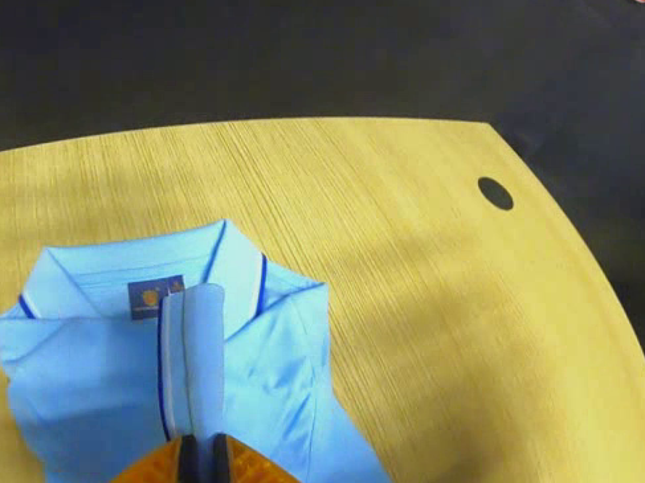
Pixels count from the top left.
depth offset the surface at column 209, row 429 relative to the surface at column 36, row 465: -3.6 centimetres
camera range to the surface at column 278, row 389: 26.7 centimetres
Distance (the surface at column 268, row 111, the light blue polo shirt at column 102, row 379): 33.5 centimetres
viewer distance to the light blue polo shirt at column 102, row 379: 22.3 centimetres
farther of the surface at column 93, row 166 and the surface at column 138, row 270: the surface at column 93, row 166
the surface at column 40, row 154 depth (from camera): 32.5 centimetres
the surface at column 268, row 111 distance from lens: 42.6 centimetres
